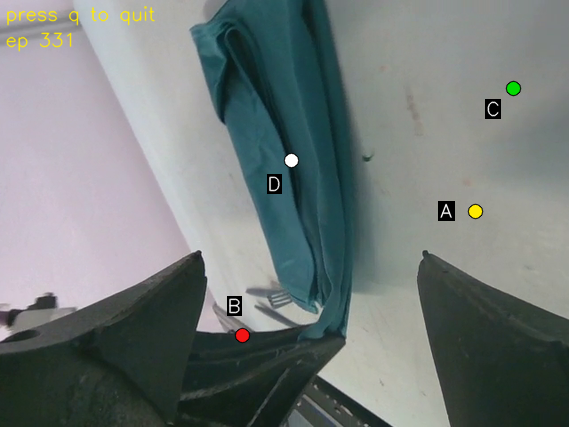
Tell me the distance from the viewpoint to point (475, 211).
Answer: About 16.3 cm.
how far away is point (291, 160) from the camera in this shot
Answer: About 27.2 cm.
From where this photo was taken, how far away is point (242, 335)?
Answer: About 24.2 cm.
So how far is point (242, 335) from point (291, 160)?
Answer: About 12.2 cm.
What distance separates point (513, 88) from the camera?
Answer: About 12.6 cm.
